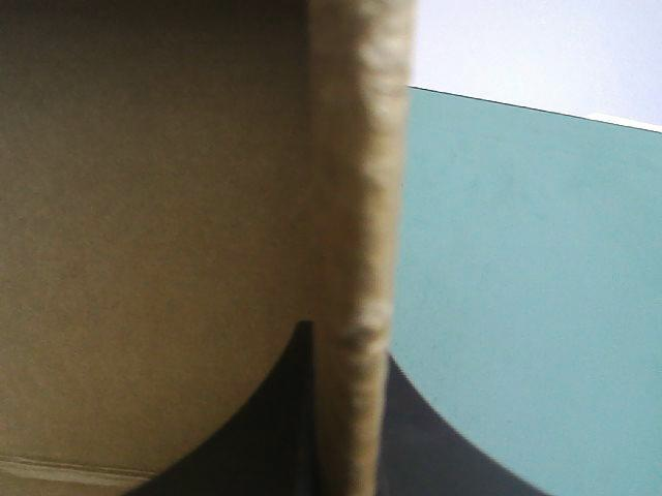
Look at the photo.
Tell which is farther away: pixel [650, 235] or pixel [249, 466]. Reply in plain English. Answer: The farther one is pixel [650, 235].
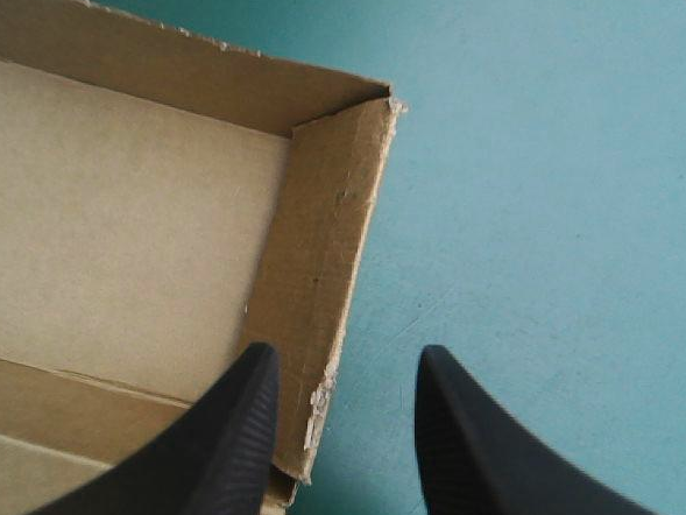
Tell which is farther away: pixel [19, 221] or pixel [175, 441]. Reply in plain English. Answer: The farther one is pixel [19, 221].
